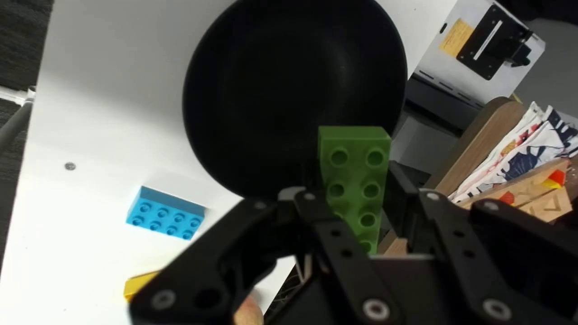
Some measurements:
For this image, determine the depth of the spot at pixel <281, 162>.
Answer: 0.312 m.
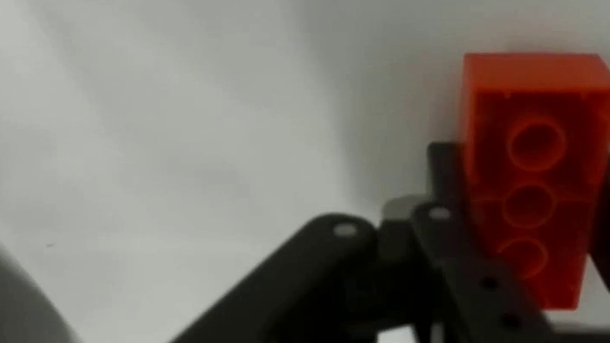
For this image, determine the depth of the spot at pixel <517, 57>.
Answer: 0.146 m.
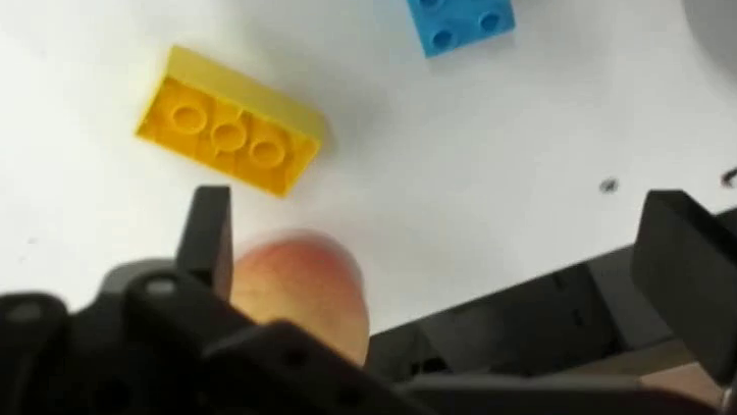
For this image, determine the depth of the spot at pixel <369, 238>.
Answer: 0.344 m.
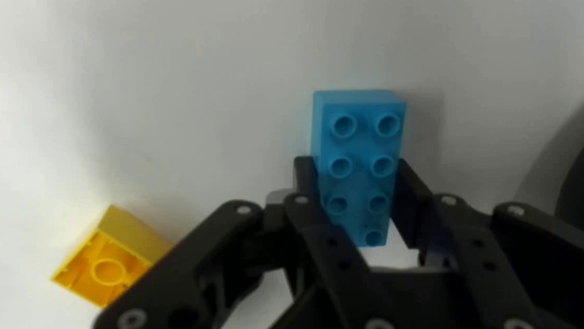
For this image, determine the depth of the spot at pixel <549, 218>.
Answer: 0.119 m.
